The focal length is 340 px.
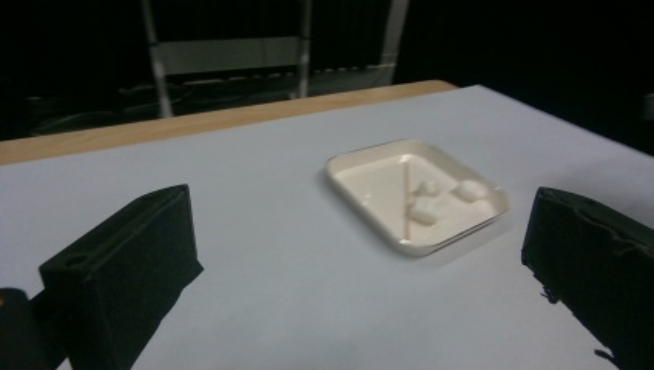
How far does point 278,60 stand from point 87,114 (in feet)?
3.19

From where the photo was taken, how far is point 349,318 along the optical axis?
0.764 ft

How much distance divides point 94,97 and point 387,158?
1.64 m

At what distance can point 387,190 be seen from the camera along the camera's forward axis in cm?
35.6

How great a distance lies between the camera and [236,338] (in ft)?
0.70

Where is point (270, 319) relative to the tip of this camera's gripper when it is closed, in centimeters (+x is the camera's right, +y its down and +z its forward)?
(-4.8, 8.4, 11.3)

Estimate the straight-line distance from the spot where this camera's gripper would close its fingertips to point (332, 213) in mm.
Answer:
208

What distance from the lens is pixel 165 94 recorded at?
1.60 metres

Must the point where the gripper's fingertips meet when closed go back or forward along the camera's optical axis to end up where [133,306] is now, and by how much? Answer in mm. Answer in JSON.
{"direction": "back", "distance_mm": 48}

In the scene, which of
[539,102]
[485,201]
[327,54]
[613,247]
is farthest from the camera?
[327,54]

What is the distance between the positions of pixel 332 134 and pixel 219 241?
8.83 inches

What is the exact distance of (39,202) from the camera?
0.29 meters

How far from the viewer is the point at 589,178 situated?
422 millimetres

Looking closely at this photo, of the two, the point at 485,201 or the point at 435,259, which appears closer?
the point at 435,259

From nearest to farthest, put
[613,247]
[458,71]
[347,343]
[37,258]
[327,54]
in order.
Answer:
[613,247] < [347,343] < [37,258] < [458,71] < [327,54]

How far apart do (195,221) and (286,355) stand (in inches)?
5.73

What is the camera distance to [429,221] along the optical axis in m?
0.32

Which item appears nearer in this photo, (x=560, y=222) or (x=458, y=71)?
(x=560, y=222)

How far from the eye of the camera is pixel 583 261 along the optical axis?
7.0 centimetres

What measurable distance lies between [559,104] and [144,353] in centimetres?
100.9

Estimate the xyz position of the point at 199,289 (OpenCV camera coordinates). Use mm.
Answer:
(-92, 75, 240)

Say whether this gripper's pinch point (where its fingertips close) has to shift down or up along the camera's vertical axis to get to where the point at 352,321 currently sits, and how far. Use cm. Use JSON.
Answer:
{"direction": "down", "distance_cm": 8.7}

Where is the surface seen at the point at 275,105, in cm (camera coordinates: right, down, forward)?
(-8.5, -13.1, 55.1)

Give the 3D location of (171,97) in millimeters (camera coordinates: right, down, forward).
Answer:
(-849, -479, 1825)

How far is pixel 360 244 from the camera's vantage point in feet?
0.95

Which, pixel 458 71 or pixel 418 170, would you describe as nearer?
pixel 418 170

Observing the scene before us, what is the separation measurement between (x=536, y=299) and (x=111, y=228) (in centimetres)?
29.5
